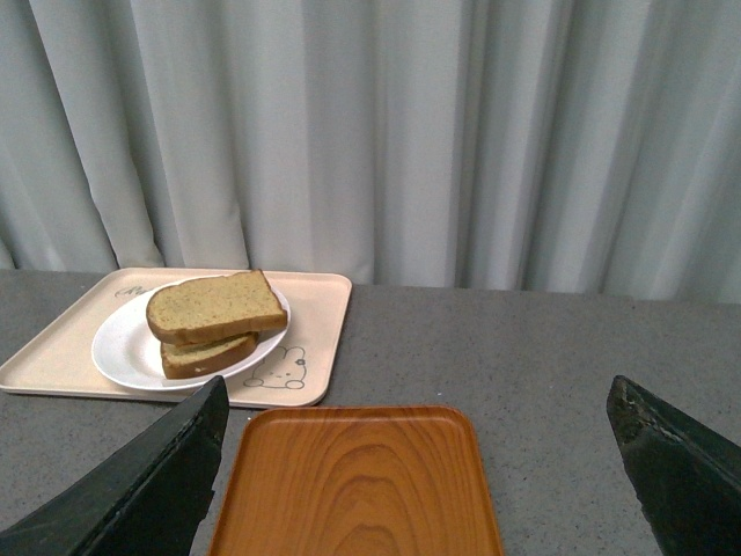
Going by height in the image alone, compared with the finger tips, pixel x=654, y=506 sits lower.
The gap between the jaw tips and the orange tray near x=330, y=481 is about 13.2 inches.
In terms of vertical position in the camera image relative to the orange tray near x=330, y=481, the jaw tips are further up.
